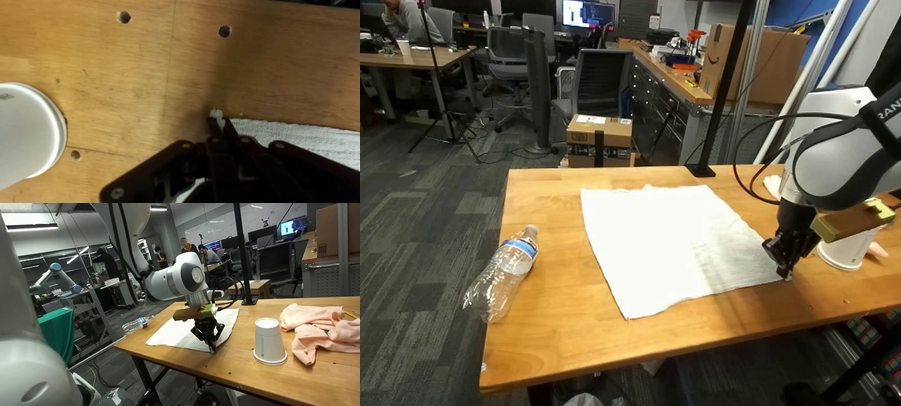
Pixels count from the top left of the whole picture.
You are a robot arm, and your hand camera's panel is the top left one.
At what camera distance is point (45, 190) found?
0.685ft

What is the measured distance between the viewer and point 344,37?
0.501 ft

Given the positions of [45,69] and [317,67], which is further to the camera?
[45,69]

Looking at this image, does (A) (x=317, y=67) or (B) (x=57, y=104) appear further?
(B) (x=57, y=104)

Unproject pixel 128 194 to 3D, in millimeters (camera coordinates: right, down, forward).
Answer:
(-21, 38, 84)

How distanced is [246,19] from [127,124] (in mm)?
129

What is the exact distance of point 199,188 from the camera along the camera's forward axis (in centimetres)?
9.0

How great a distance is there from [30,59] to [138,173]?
15.7 cm

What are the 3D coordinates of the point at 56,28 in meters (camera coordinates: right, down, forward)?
(-0.103, -0.061, 0.174)

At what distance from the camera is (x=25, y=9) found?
6.84 inches

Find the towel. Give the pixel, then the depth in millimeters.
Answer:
(296, 138), 169 millimeters

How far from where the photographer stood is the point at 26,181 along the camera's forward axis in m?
0.209

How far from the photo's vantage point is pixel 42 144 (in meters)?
0.177

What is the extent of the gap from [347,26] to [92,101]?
0.685 ft

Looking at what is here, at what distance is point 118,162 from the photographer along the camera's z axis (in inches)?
7.62

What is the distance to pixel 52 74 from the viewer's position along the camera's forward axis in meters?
0.183

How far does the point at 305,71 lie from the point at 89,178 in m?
0.212
